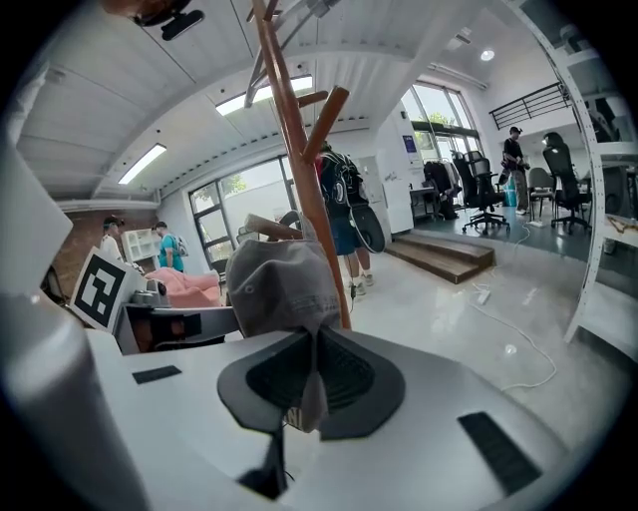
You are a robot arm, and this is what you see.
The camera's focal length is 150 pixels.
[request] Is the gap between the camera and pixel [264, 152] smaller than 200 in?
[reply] Yes.
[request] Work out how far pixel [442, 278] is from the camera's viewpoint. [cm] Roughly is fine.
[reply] 131 cm.
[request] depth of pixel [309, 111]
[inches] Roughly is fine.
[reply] 85 in.
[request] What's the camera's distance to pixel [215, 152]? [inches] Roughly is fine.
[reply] 98 in.
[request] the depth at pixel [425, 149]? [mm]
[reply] 3096 mm.
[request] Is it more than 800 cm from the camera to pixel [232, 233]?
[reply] No.
